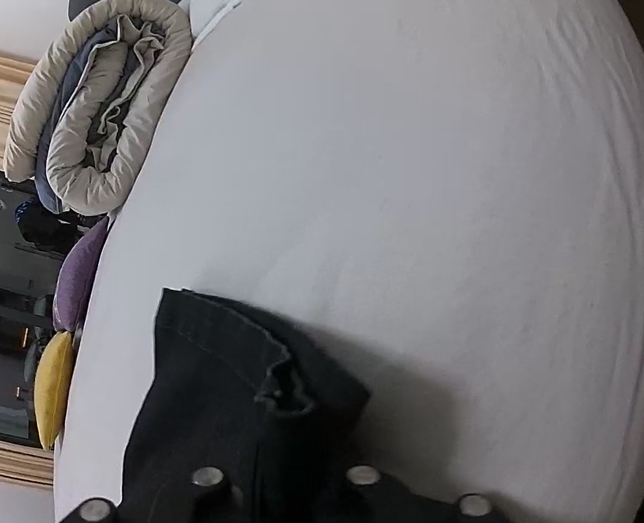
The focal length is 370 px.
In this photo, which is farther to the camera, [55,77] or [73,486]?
[55,77]

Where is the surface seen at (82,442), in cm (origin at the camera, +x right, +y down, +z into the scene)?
(-41.9, 31.2, 50.2)

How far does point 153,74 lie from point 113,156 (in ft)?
0.796

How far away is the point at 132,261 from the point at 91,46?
705 millimetres

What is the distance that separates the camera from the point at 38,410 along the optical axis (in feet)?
3.185

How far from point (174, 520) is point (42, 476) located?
277.0cm

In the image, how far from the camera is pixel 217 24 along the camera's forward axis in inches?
30.64

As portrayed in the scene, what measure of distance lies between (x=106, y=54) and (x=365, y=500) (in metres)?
1.082

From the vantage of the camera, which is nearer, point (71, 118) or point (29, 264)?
point (71, 118)

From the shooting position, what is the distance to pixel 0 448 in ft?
4.937

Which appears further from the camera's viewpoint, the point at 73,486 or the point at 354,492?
the point at 73,486

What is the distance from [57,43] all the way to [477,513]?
1175mm

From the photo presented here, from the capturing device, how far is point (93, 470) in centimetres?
36.7

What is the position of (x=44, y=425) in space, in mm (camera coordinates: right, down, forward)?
(-952, 546, 933)

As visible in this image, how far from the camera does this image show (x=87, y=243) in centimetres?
113.8

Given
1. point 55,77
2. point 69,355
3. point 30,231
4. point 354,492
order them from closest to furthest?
point 354,492
point 55,77
point 69,355
point 30,231

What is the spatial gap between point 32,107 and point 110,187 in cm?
36.2

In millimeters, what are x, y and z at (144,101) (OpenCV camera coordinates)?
(-431, -419, 810)

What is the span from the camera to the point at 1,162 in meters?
1.638

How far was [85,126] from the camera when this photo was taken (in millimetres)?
777

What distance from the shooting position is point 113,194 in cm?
81.0

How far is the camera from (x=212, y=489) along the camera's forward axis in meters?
0.066

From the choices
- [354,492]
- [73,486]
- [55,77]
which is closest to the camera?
[354,492]
